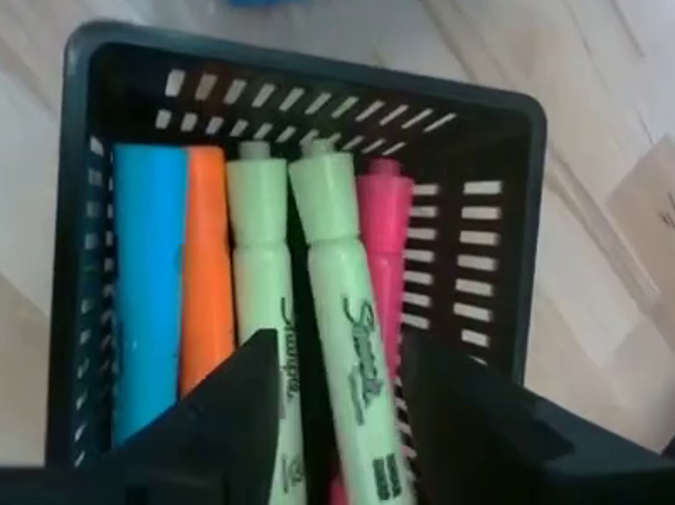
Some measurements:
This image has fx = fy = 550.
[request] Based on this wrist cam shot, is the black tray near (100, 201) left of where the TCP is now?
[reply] yes
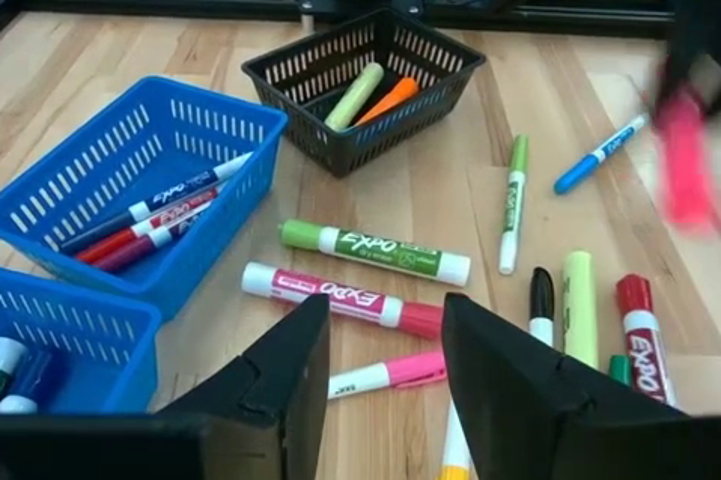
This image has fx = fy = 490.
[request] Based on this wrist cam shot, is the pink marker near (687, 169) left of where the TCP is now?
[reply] no
